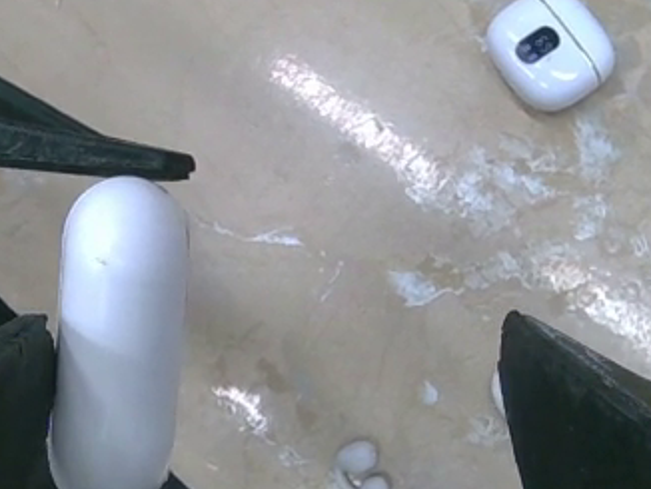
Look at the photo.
(1) How far into the scene is pixel (286, 106), counting from the camera, in cm? Roughly is fine.
Solution: 39 cm.
(2) How far away from the viewer does pixel (598, 340) sit, in cm? Roughly is fine.
Solution: 34 cm.
(3) Which of these is closer to the viewer: pixel (34, 326) or pixel (340, 30)?
Solution: Pixel (34, 326).
(4) Tell which is farther away: pixel (4, 224) or pixel (124, 150).
Solution: Pixel (4, 224).
(5) Would you say pixel (98, 58) sits under 20 cm away from the camera? True or false?
Solution: False.
